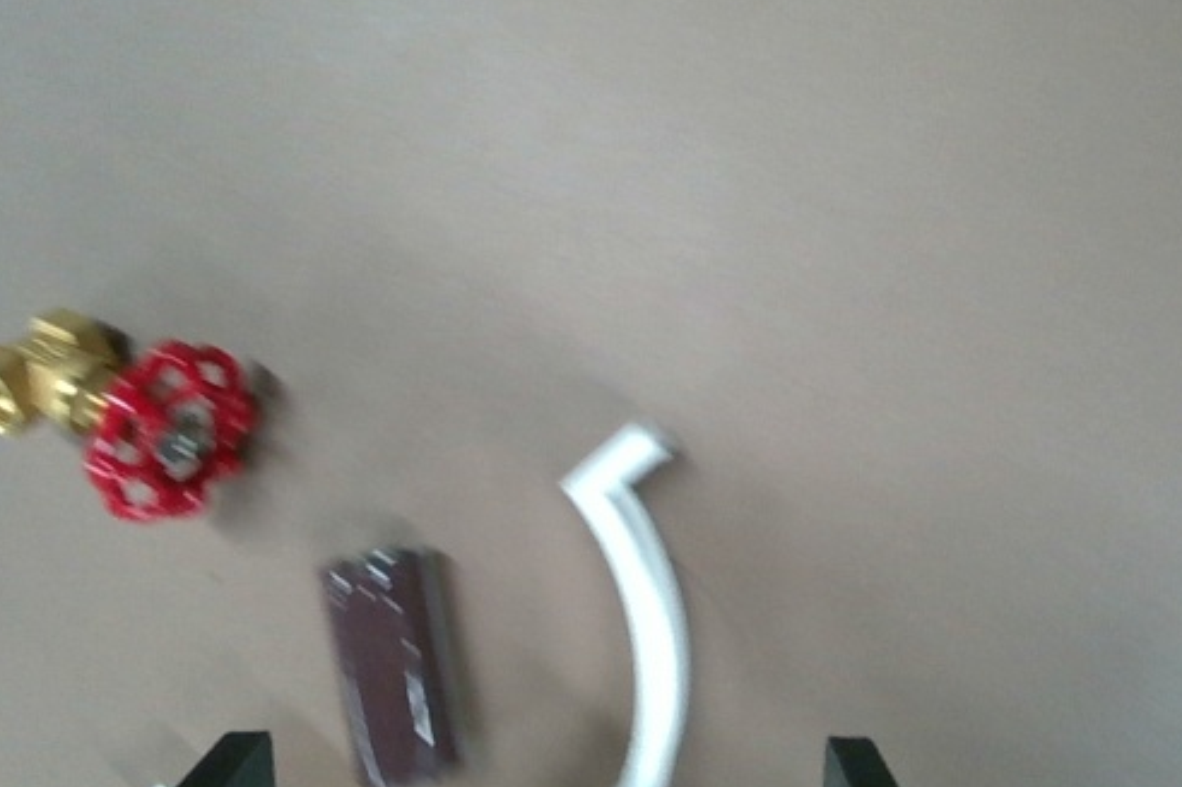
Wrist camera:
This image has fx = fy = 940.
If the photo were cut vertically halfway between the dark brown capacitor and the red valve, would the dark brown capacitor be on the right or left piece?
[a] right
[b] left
[a]
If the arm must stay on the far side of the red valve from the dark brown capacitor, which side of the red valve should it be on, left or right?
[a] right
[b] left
[b]
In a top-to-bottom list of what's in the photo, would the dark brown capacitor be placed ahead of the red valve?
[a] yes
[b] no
[b]
